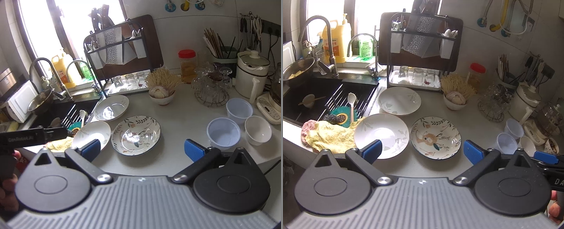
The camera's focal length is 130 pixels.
1. Out of the spot at pixel (522,113) and the yellow cloth at pixel (329,137), which one is the farther away? Reply in plain English.
Farther: the spot at pixel (522,113)
2. Is the camera closer to the spot at pixel (481,120) than to the black dish rack at pixel (417,33)? (yes/no)
No.
3. distance from camera to the white leaf-print plate at pixel (381,134)? No need to be exact. Reply in plain English.
Approximately 45cm.
4. Which is more close to camera, the spot at pixel (449,172) or the spot at pixel (366,27)? Reply in plain English.
The spot at pixel (449,172).
5. What's the distance to the spot at pixel (371,136) from the camera position? No need to be exact. Reply in plain English.
About 44cm.
6. Say the depth of the spot at pixel (327,68). No need to be exact. Reply in plain English.
About 57cm from the camera.
7. From this vantage point, how far off is the spot at pixel (336,24)? No need to be exact. Reply in plain English.
I'd estimate 54cm.
